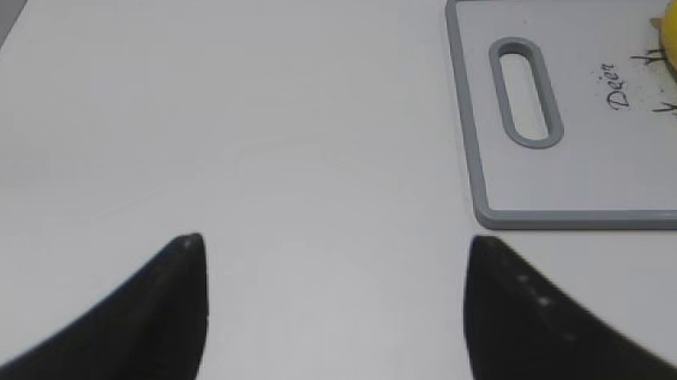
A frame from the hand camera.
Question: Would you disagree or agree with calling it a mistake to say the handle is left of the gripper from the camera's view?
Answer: agree

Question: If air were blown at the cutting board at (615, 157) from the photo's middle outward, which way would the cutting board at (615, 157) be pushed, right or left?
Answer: right

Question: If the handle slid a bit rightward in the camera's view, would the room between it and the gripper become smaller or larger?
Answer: larger

